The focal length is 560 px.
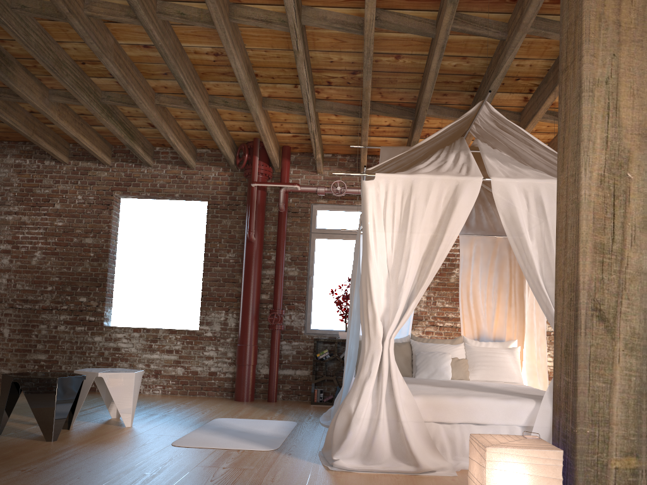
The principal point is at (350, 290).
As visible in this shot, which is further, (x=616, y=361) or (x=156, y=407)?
(x=156, y=407)

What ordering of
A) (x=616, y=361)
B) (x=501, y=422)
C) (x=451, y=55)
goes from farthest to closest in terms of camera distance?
(x=451, y=55), (x=501, y=422), (x=616, y=361)

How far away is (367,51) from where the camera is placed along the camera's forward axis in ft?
15.1

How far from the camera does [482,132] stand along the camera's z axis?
4.58 metres

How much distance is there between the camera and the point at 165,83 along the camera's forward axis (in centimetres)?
587

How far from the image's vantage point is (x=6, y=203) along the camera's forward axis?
25.1 ft

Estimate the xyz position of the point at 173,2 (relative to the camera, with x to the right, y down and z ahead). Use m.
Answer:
(-1.45, -2.33, 4.51)

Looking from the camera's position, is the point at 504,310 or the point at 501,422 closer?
the point at 501,422

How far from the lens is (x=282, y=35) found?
4.90 metres

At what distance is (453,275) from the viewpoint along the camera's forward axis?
7.52 metres

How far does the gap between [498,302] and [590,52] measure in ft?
13.4

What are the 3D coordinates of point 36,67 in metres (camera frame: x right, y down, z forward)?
(-3.21, -2.26, 5.66)

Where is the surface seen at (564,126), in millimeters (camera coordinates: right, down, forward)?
(965, -745, 2530)

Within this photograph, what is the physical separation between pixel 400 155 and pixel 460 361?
251cm

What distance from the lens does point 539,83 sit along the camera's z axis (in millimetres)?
5526

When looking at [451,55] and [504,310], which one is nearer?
[451,55]

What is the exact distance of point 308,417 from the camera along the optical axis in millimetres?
6016

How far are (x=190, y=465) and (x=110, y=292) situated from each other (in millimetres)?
4705

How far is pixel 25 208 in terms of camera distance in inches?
301

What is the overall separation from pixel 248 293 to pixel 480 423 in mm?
3998

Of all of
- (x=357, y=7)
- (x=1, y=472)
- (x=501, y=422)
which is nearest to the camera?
(x=1, y=472)

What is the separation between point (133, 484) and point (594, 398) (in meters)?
2.54

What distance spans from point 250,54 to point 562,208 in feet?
12.5
